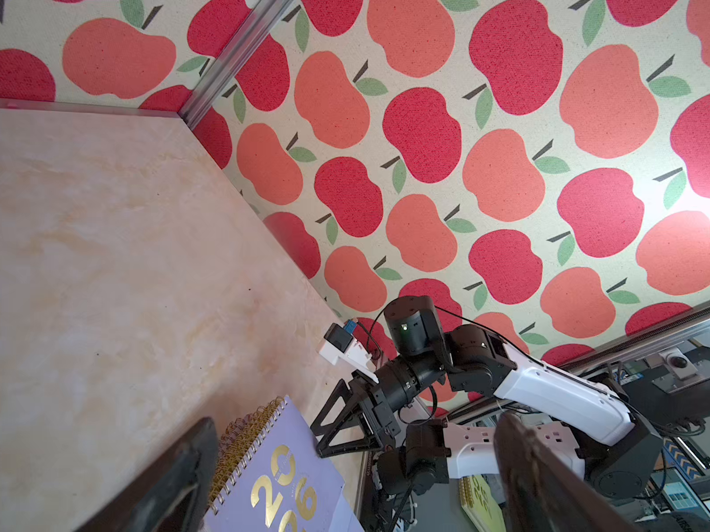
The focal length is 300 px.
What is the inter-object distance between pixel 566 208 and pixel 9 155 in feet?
2.916

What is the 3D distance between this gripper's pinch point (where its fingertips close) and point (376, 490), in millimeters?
544

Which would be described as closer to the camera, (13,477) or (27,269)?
(13,477)

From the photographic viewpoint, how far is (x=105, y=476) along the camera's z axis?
10.55 inches

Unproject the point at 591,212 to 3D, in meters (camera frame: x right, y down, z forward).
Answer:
(0.491, -0.105, 0.622)

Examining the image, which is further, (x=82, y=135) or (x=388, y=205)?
(x=388, y=205)

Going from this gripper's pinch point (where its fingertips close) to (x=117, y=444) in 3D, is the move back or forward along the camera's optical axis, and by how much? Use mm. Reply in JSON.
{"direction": "forward", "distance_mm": 190}

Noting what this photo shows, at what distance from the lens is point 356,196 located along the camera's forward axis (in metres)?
0.697

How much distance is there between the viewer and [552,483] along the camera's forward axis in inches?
2.72

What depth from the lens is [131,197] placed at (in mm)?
434

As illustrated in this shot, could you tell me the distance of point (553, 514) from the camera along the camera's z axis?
0.231 feet

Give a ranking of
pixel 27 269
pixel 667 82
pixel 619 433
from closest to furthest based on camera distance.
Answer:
1. pixel 27 269
2. pixel 619 433
3. pixel 667 82

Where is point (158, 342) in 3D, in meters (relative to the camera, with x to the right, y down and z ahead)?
(-0.242, 0.087, 0.363)

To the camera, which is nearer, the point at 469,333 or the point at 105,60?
the point at 469,333

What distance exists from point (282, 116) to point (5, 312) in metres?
0.556

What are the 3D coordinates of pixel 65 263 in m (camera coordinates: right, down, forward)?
(-0.321, -0.003, 0.324)

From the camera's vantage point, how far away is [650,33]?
1.650 ft

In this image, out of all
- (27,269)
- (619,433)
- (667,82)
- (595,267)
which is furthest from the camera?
(595,267)

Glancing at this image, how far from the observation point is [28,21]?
1.106ft

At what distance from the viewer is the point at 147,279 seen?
1.285 ft

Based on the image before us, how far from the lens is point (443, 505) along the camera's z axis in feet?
2.310

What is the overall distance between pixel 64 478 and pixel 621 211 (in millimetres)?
908

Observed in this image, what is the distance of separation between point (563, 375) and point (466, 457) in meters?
0.191

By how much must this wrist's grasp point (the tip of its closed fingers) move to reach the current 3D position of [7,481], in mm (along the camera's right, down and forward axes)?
(-262, 104, 128)

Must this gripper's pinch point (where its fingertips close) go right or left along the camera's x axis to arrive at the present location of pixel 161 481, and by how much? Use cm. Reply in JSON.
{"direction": "left", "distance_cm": 4.3}

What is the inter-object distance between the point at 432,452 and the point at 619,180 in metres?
0.602

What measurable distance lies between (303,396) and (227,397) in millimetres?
147
